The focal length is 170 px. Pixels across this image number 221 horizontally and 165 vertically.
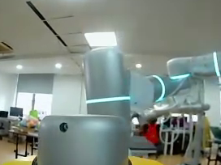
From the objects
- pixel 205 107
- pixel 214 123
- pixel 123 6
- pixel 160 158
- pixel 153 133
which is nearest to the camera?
pixel 205 107

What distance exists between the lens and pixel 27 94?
17.463 ft

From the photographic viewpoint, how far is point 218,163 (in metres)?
2.81

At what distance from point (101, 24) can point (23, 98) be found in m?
3.93

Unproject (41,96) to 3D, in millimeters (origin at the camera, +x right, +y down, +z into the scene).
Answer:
(-2268, 471, 5312)

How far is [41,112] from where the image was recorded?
5.18 metres

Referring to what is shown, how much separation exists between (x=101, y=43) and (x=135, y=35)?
774 mm

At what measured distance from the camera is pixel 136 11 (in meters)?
2.57

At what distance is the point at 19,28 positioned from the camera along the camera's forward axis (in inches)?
113.73

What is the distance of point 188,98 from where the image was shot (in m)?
2.27

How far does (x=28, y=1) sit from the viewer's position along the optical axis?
7.092ft

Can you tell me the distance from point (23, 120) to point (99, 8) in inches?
79.93

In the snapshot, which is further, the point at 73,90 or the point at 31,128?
the point at 73,90

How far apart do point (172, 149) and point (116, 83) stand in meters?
4.81

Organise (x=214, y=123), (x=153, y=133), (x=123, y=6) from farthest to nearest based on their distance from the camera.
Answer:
(x=214, y=123), (x=153, y=133), (x=123, y=6)

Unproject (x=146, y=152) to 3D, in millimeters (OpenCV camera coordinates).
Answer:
(365, 670, 1541)

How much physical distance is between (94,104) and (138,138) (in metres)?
2.17

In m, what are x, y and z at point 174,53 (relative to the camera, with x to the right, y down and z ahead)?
(1.606, -0.711, 4.057)

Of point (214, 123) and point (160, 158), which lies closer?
point (160, 158)

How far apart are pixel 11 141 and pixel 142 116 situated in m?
4.49

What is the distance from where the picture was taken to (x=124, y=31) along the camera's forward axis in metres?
3.19

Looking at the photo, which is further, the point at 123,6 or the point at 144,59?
the point at 144,59

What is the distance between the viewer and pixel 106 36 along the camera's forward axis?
3413mm
